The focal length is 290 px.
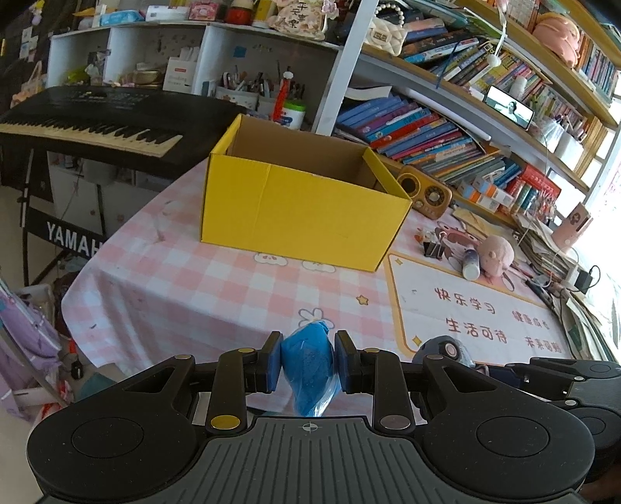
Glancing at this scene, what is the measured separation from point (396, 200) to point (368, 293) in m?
0.122

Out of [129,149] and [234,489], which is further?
[129,149]

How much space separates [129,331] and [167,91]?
0.711 m

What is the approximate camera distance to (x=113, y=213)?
0.984m

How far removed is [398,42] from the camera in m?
0.539

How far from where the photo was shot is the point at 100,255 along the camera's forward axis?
26.9 cm

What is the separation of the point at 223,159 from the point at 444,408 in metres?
0.286

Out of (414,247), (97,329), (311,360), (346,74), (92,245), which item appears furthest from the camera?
(92,245)

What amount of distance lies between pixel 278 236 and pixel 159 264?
144mm

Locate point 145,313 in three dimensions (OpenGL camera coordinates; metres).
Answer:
(-0.184, -0.050, -0.281)

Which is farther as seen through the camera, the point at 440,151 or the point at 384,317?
the point at 440,151

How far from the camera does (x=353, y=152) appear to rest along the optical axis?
48.5 cm

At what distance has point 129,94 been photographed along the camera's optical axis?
60.6cm

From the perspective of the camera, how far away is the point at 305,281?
1.131 ft

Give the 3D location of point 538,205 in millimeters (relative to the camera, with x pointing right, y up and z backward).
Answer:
(772, 213, -748)

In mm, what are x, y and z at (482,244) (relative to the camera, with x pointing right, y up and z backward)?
(370, 50, -550)

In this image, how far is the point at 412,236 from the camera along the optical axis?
0.534 meters

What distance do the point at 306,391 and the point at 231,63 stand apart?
1.084 meters

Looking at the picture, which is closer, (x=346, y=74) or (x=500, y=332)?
(x=500, y=332)

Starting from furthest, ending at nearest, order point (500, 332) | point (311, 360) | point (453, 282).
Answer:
point (453, 282), point (500, 332), point (311, 360)

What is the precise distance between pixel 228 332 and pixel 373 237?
208 millimetres

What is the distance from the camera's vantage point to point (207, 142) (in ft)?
1.803

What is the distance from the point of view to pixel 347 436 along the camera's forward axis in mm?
56
